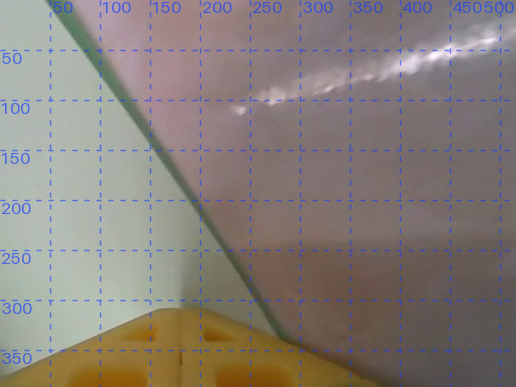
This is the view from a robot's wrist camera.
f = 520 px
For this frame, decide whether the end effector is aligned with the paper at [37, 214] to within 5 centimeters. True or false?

True

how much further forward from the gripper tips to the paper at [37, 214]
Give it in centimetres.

3 centimeters

